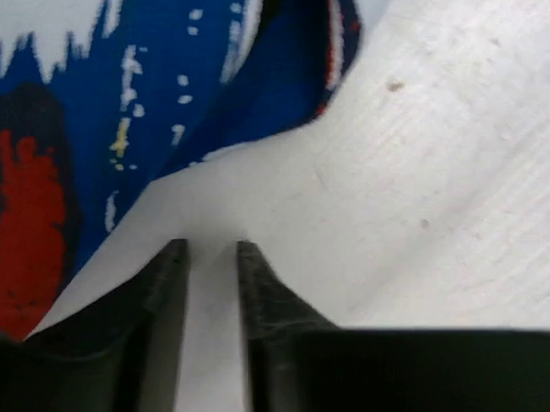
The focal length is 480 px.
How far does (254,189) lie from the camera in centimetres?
14.3

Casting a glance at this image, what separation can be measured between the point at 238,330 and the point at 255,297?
0.056 feet

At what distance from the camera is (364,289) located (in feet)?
0.512

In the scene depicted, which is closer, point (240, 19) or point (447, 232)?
point (240, 19)

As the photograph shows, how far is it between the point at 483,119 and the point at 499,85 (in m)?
0.010

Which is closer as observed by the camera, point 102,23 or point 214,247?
point 102,23

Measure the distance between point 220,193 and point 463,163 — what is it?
72 millimetres

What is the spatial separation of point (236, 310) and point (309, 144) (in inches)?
2.54

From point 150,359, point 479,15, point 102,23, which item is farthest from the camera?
point 479,15

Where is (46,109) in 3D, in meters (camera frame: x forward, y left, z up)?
(0.112, 0.056, 0.023)

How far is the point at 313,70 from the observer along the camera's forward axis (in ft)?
0.420

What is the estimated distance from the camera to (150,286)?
0.102 m

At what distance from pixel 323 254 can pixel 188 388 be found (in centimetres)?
6.6

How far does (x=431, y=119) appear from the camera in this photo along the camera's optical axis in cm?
14.1

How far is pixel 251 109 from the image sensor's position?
131mm

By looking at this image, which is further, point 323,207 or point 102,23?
point 323,207

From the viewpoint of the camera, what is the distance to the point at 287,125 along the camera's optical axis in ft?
0.441

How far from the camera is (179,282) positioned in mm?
105

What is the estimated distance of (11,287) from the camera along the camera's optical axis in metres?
0.124

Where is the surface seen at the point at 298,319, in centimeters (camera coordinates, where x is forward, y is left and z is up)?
(8.7, -0.4, -2.0)

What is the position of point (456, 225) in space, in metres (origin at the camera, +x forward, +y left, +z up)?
(0.152, -0.055, -0.006)

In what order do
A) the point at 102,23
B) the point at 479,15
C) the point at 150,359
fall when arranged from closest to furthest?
1. the point at 150,359
2. the point at 102,23
3. the point at 479,15

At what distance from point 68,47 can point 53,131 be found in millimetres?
21
